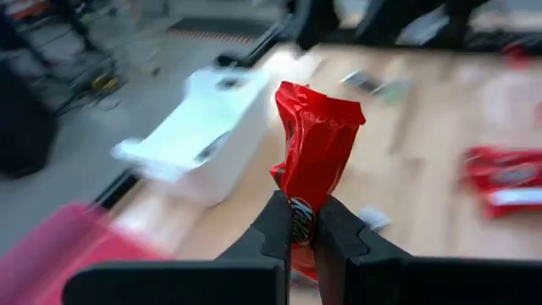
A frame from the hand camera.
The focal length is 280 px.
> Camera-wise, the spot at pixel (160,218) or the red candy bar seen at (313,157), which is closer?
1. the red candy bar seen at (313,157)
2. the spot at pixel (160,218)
1. the red candy bar seen at (313,157)
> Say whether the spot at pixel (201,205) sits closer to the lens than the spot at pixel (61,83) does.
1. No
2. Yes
2. Yes
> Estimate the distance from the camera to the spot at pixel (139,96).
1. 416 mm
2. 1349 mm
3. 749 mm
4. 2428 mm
4. 2428 mm
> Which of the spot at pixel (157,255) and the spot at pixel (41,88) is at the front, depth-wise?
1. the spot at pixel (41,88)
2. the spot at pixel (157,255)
2. the spot at pixel (157,255)
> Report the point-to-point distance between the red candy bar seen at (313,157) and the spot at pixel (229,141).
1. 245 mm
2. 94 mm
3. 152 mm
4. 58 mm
1. 245 mm
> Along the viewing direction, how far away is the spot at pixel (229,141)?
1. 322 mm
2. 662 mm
1. 322 mm
